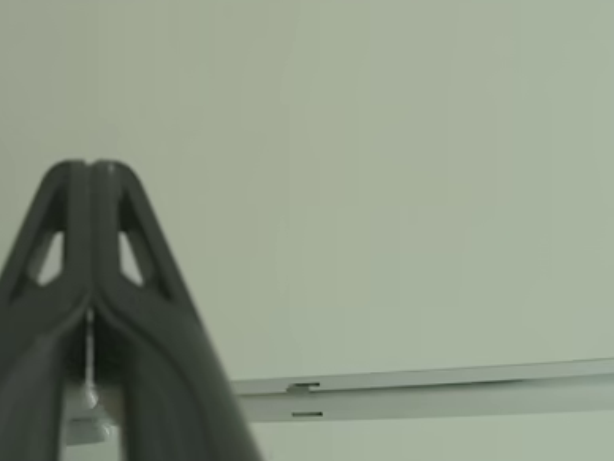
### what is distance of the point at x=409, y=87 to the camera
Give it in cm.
68 centimetres

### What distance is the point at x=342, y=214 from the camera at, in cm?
77 centimetres

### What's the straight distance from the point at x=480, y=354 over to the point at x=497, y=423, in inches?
4 inches

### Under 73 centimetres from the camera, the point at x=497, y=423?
No

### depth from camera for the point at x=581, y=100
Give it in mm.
698 millimetres

